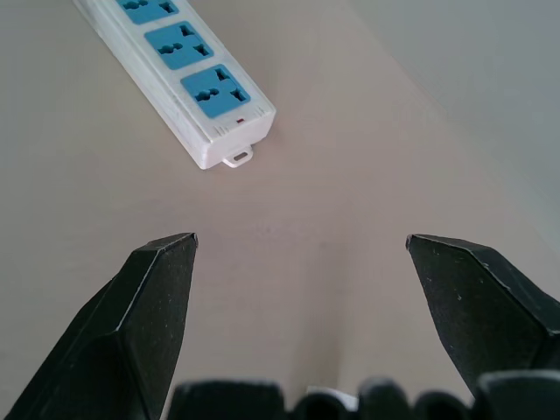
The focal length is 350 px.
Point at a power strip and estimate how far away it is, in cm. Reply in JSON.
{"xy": [203, 94], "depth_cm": 20.1}
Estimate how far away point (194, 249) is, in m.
0.107
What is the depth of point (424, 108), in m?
0.326
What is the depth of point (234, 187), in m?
0.237
